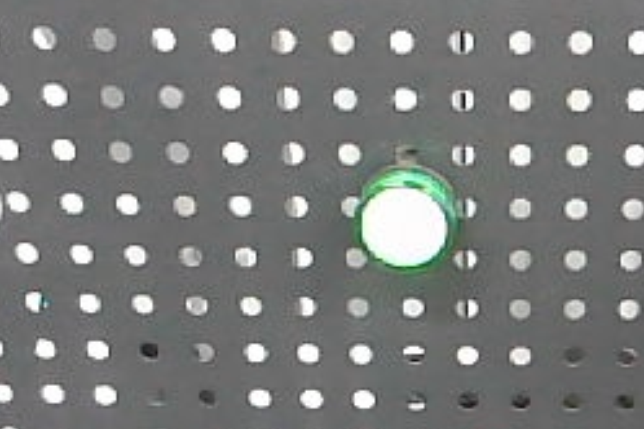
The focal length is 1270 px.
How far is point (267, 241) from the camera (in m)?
0.363
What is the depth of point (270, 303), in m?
0.371
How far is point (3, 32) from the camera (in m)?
0.341
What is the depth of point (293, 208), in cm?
35.8
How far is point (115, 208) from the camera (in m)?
0.360
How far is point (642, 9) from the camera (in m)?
0.331
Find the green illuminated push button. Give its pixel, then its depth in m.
(404, 218), 0.346 m
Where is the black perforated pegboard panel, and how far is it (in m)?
(322, 324), 0.375 m
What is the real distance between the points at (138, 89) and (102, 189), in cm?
3.3
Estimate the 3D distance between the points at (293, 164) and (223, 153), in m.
0.019
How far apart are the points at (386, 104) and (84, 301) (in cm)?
11.0
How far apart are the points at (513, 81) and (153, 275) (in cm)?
11.9
